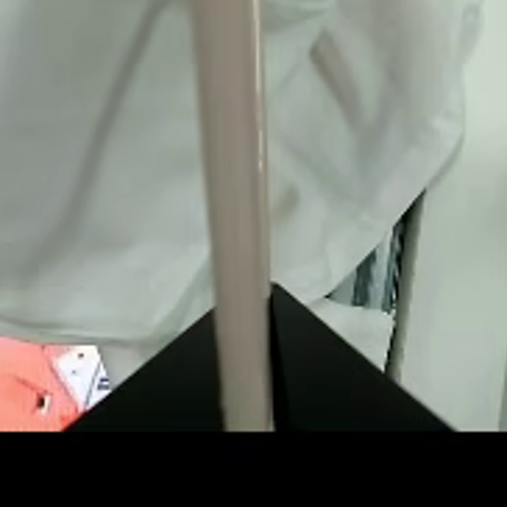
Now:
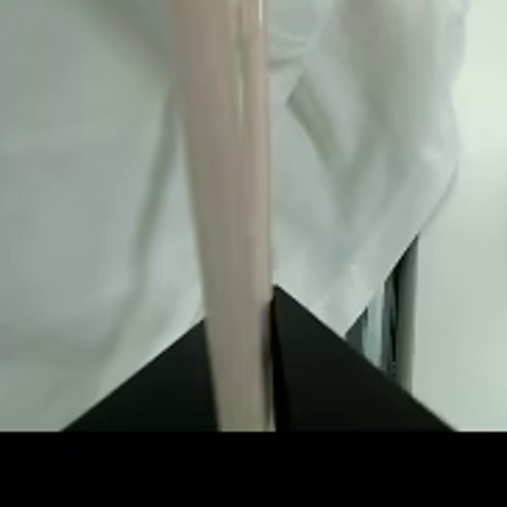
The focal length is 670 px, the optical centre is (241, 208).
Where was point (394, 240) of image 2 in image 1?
[402, 195]
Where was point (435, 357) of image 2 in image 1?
[429, 296]
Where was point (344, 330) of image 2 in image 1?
[352, 266]
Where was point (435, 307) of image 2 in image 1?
[433, 254]
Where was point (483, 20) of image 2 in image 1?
[499, 8]
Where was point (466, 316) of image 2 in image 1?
[459, 264]
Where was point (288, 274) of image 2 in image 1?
[309, 216]
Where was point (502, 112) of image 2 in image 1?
out of view
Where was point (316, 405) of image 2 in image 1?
on the gripper
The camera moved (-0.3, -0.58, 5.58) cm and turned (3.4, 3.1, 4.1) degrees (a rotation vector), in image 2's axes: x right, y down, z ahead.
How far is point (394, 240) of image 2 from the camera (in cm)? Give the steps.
Match in image 1: (402, 195)
Lens distortion: small
With the camera's turn undone = (402, 195) rotated by (-3.4, -3.1, -4.1) degrees = (364, 225)
Disparity in x = 364 - 394 = -30 px
Pixels from centre = 364 - 241 = 123 px
Depth = (focal length * move right - pixels from centre * move ahead) / disparity = (670 * (-0.3) - 123 * 5.58) / (-30) = (-201 - 686.34) / (-30) = -887.34 / (-30) = 29.6 cm
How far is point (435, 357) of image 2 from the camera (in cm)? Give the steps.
Match in image 1: (429, 296)
Lens distortion: small
With the camera's turn undone = (429, 296) rotated by (-3.4, -3.1, -4.1) degrees = (399, 323)
Disparity in x = 399 - 435 = -36 px
Pixels from centre = 399 - 241 = 158 px
Depth = (focal length * move right - pixels from centre * move ahead) / disparity = (670 * (-0.3) - 158 * 5.58) / (-36) = (-201 - 881.64) / (-36) = -1082.64 / (-36) = 30.1 cm
